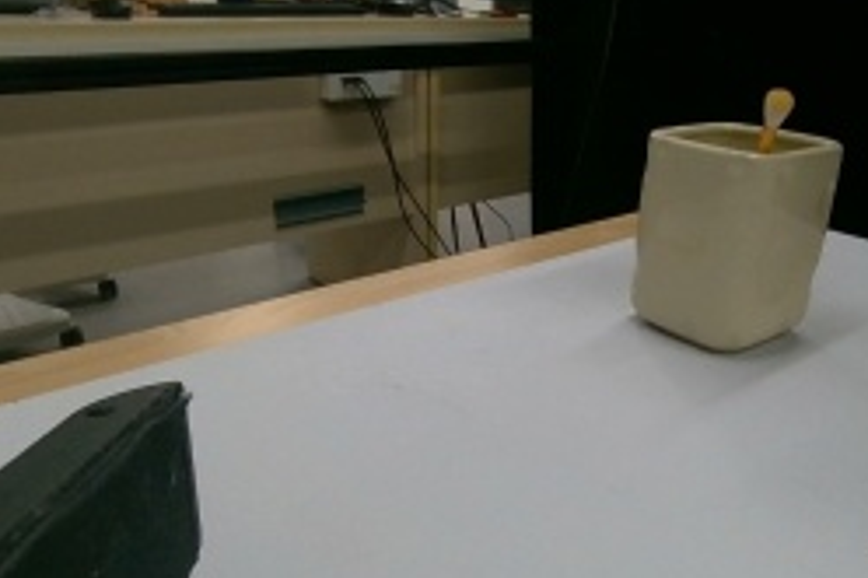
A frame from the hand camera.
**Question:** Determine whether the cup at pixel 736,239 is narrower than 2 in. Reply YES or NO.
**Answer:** NO

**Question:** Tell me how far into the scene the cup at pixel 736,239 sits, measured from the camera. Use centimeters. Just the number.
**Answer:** 37.9

